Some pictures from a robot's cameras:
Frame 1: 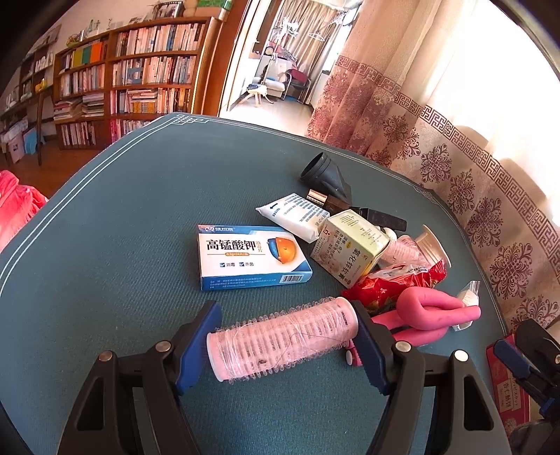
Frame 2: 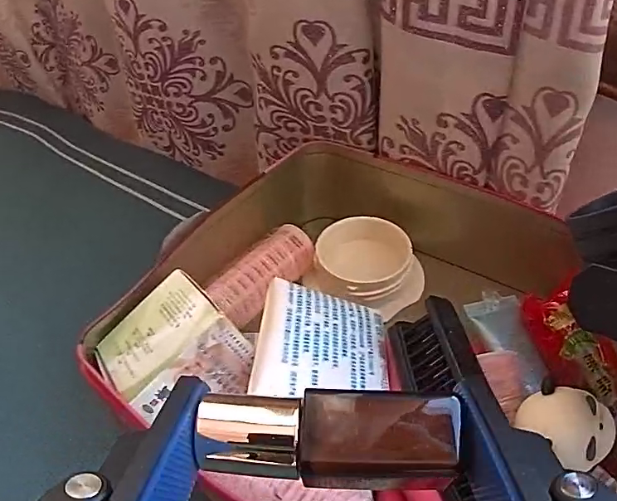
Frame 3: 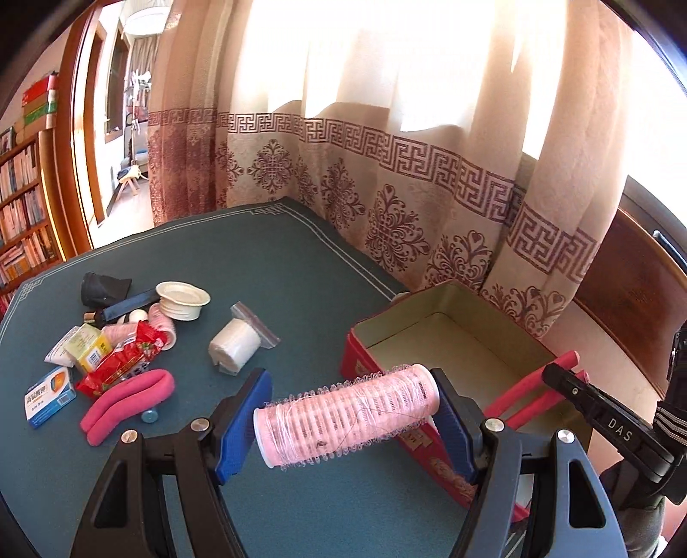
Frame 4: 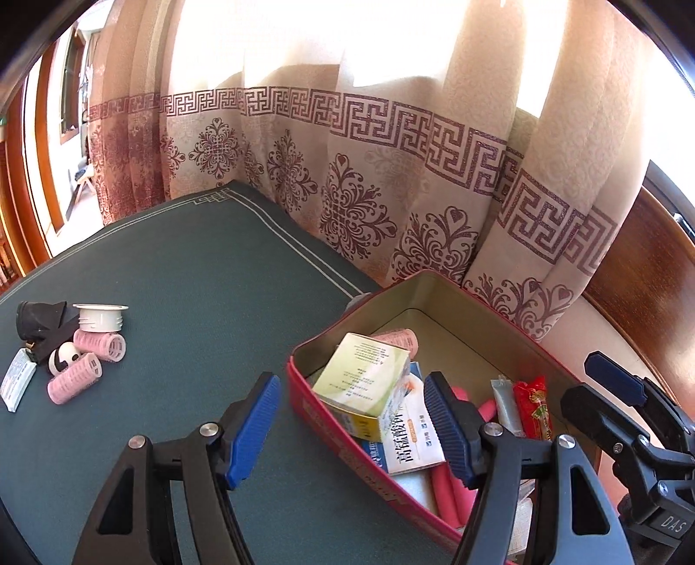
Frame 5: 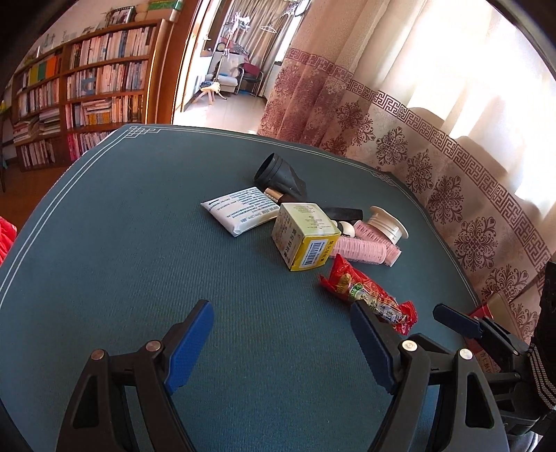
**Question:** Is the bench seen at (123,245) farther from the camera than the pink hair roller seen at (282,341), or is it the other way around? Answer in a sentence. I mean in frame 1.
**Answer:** The farther one is the bench.

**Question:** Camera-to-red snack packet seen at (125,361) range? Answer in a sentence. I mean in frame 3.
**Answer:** That's 17.3cm.

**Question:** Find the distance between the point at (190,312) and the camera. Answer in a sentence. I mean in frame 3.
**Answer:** I'd say 25.0cm.

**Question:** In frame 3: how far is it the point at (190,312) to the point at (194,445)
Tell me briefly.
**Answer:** 22.9cm

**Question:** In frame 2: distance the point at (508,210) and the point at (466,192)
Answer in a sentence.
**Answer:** It comes to 2.3cm.

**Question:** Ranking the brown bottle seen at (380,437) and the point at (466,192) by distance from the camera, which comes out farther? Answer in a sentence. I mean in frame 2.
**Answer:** My answer is the point at (466,192).

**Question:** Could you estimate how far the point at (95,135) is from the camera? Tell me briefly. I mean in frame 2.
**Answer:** Roughly 41.7cm from the viewpoint.

